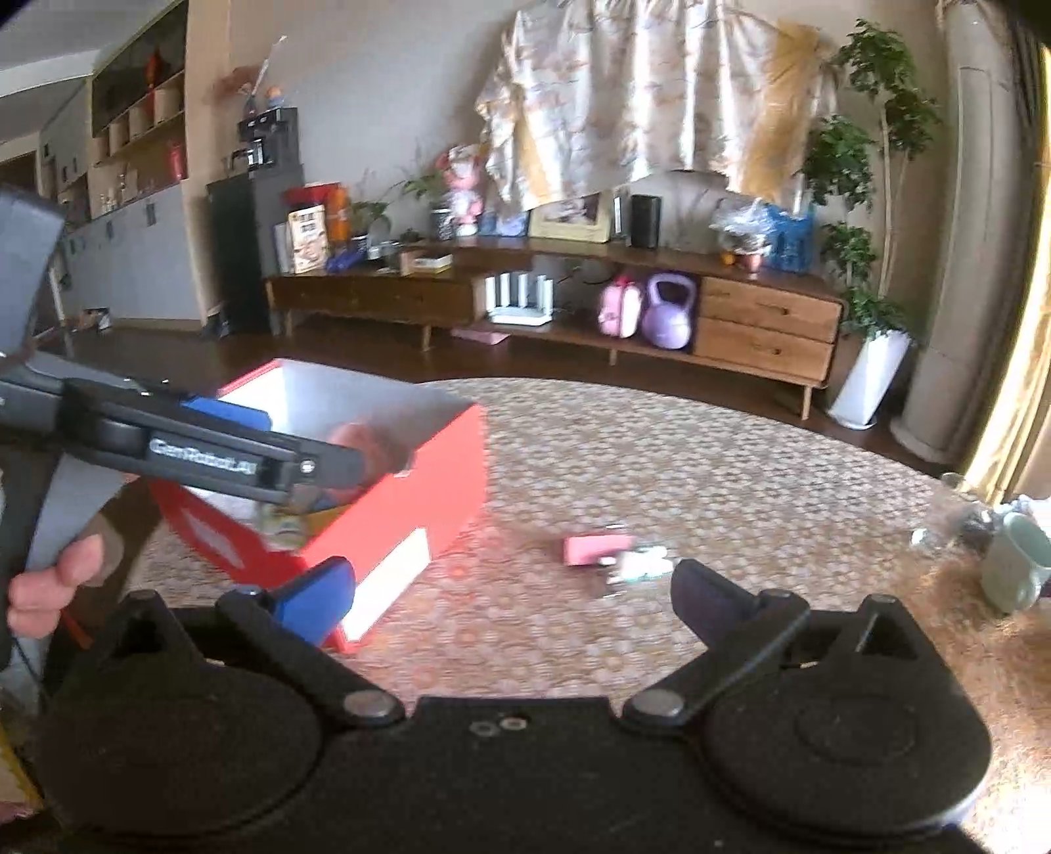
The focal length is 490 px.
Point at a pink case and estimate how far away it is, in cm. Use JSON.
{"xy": [622, 297], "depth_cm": 163.3}
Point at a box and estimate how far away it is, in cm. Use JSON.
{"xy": [410, 517], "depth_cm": 35.2}
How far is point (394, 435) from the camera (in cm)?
47.8
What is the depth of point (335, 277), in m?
1.982
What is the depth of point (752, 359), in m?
1.530
